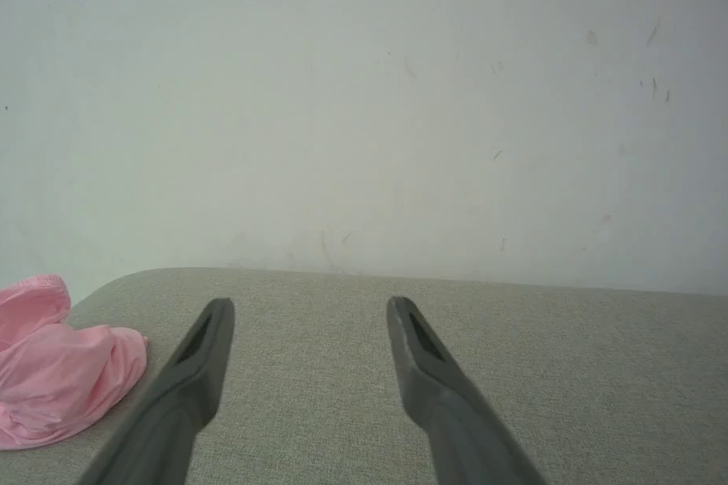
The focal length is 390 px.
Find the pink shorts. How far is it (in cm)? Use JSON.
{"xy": [29, 373], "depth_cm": 24.0}
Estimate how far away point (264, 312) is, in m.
0.408
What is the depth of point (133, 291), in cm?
48.7
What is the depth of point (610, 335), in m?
0.346
